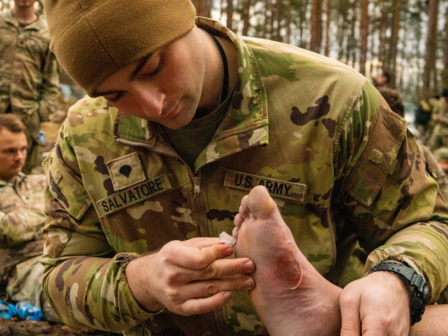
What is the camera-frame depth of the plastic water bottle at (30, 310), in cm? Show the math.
Opposite edges: (15, 309), (42, 313)
Real size across the line of sight ≈ 17.2 cm
Size in the image = √((42 − 15)² + (313 − 309)²) = 27 px
Focal length ≈ 530 px
Depth = focal length × real size / size in the image = 530 × 17.2 / 27 = 337.6 cm
